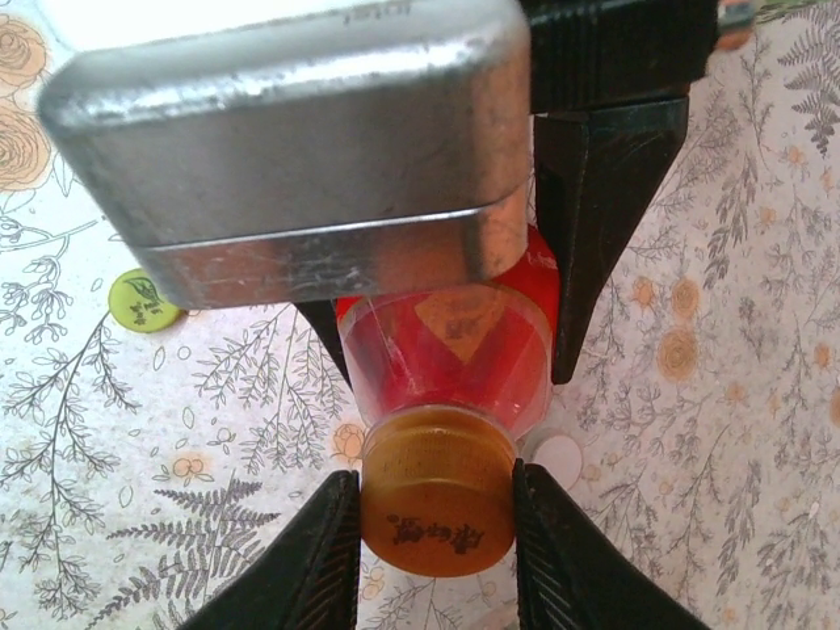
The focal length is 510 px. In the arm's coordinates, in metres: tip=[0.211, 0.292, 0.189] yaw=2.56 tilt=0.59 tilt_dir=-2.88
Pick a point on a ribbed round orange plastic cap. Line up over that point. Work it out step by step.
Ribbed round orange plastic cap: at (436, 465)
Where the gripper would land: (432, 490)
Error right in the image ≈ -0.002 m
Error up in the image ≈ 0.007 m
Image right, in the arm's axes = (cos(yaw), sin(yaw)) = (cos(2.56), sin(2.56)) = (-0.836, 0.549)
Image up, in the arm's axes = (-sin(yaw), cos(yaw)) = (-0.549, -0.836)
Move = error right · image right + error up · image up = -0.002 · (-0.836, 0.549) + 0.007 · (-0.549, -0.836) = (-0.002, -0.007) m
Goal = tip + move = (0.211, 0.292) + (-0.002, -0.007) = (0.209, 0.285) m
Distance to move = √((-0.002)² + (-0.007)²) = 0.007 m
Lined up before moving (within 0.02 m)? 0.007 < 0.02, so yes
